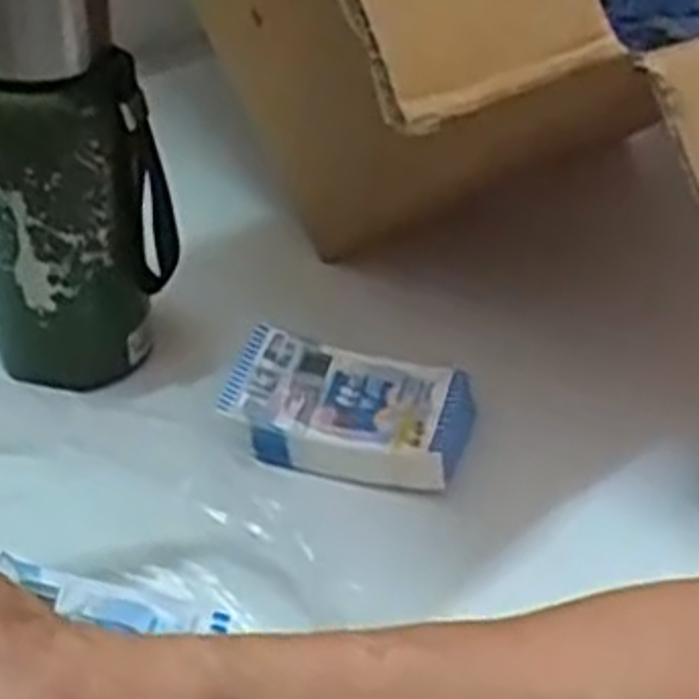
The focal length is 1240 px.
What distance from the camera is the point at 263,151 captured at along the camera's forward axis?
737 mm

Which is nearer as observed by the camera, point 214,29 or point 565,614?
point 565,614

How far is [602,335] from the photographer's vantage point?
2.567 feet

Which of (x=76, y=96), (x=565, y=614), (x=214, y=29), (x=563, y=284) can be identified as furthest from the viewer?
(x=563, y=284)

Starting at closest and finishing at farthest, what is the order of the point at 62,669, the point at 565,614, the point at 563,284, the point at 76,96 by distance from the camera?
1. the point at 62,669
2. the point at 565,614
3. the point at 76,96
4. the point at 563,284

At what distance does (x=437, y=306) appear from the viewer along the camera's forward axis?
80.5 centimetres

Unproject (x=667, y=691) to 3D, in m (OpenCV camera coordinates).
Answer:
(0.083, 0.090, 0.323)

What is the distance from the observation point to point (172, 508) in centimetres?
51.8

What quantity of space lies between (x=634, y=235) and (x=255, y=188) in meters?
0.23

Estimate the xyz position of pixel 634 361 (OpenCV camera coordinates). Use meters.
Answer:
(0.181, 0.008, 0.794)

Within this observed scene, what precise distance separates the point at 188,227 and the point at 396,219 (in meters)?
0.16

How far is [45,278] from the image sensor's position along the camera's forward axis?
0.56 metres

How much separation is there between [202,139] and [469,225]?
18.6 centimetres

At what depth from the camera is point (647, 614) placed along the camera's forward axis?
34.6cm

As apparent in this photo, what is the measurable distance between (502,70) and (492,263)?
1.071 ft

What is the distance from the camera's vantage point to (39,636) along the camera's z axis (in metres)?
0.28

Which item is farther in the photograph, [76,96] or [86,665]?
[76,96]

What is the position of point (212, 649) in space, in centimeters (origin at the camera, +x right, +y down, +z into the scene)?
(-3.3, 7.3, 29.9)

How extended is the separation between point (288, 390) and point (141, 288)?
85 millimetres

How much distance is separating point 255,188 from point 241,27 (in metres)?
0.13

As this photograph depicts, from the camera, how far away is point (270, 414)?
1.855 feet

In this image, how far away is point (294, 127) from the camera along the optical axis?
0.71 metres

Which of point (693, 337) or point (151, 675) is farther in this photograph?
point (693, 337)
